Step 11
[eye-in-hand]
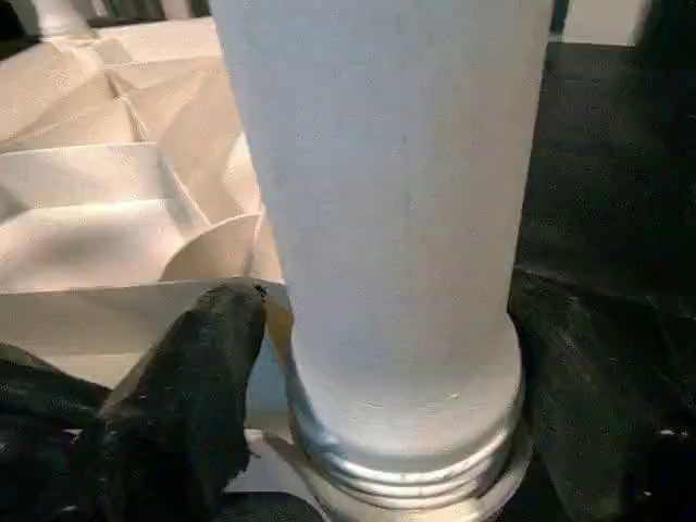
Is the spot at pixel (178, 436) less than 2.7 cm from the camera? No.
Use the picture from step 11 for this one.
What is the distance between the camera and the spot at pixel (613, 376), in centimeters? 6.6 cm.
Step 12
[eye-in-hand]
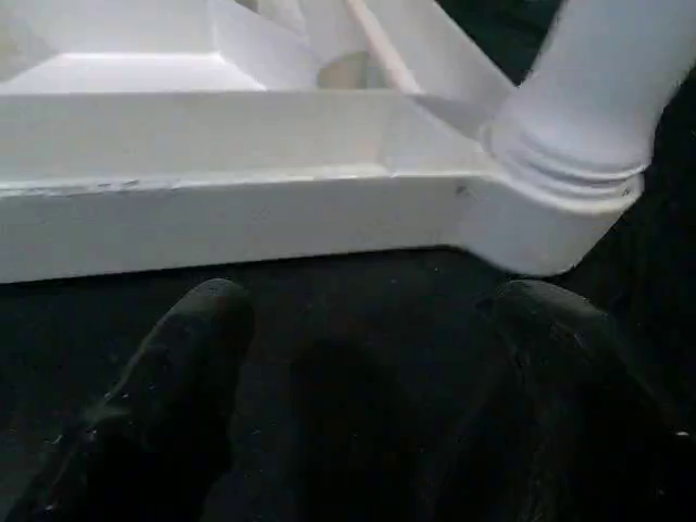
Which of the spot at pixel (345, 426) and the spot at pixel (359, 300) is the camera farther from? The spot at pixel (359, 300).
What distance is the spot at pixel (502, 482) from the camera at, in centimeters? 15.1 cm.
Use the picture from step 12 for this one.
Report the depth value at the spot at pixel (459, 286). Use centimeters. 21.0 cm.
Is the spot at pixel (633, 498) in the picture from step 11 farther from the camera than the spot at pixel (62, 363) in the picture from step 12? No.
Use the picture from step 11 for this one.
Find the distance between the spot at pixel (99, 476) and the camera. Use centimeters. 5.3 cm.
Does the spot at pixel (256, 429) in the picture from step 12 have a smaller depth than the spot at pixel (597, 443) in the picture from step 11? No.
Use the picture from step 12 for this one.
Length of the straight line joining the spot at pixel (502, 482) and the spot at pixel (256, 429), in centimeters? 9.0 cm.
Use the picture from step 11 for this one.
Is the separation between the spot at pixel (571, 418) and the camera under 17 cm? Yes.
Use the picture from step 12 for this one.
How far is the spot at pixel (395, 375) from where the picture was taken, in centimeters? 17.5 cm.
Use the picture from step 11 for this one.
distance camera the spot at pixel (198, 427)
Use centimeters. 6.6 cm.
